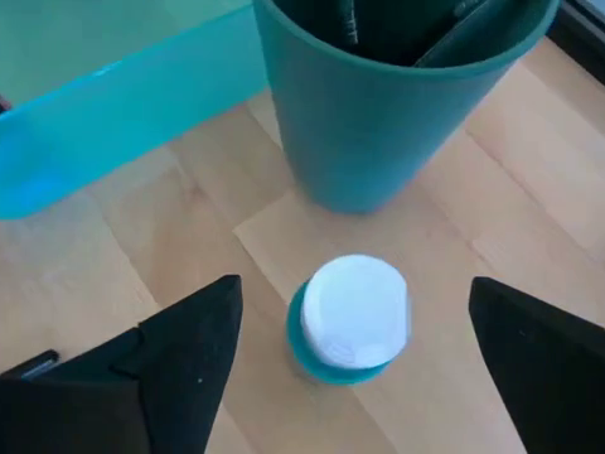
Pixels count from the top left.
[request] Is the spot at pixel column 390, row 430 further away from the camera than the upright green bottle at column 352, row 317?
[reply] Yes.
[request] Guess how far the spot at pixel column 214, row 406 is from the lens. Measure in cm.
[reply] 9.0 centimetres.
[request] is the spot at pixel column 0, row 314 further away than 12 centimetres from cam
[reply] Yes.
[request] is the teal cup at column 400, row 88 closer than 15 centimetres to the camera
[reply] Yes.
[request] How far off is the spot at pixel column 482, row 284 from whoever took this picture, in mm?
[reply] 99 millimetres.
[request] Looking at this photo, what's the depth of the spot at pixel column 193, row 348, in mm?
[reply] 76 millimetres.
